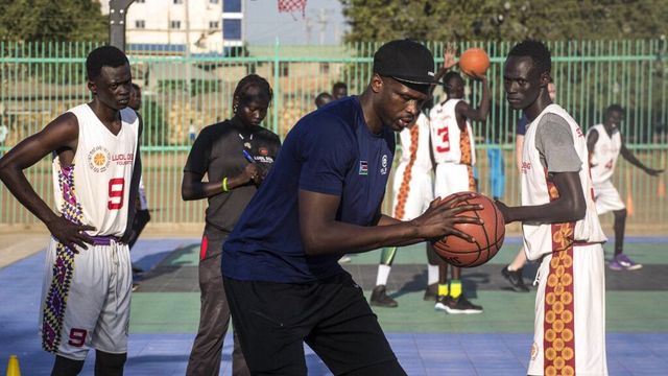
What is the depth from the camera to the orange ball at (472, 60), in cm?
1184.8
